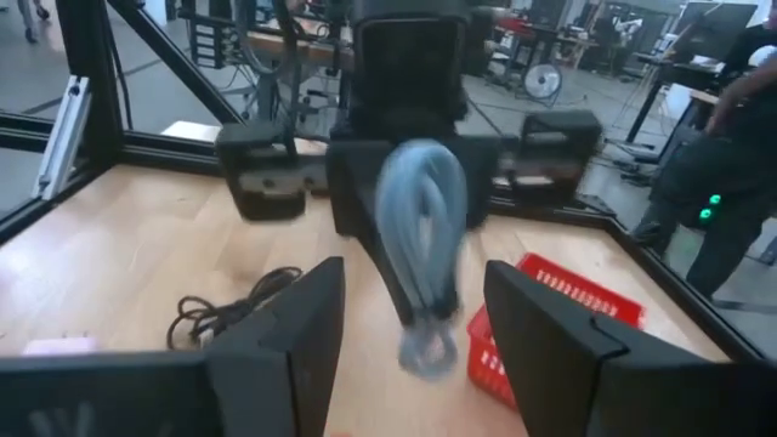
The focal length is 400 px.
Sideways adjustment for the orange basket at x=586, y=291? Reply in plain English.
18.2 centimeters right.

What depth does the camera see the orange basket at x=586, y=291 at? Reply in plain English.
It's roughly 38.2 centimeters from the lens.

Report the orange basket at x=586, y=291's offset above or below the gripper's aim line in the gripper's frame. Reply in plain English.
Looks like 14.5 centimeters down.

